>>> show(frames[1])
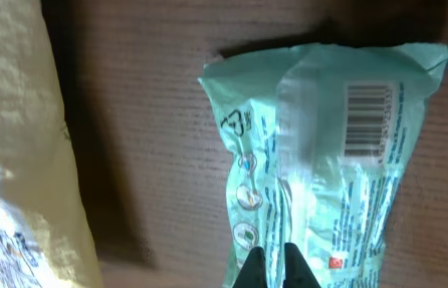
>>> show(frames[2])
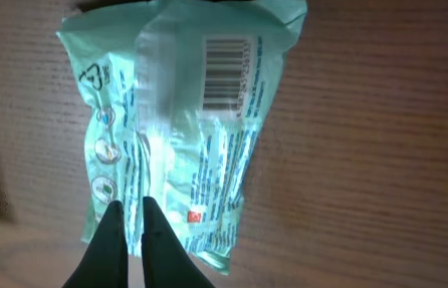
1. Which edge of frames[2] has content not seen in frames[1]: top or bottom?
bottom
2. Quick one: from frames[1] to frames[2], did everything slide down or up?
up
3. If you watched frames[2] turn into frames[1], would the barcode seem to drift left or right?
right
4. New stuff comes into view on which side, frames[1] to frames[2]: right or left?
right
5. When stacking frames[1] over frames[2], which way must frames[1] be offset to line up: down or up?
up
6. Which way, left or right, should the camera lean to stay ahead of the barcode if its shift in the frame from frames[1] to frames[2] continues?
left
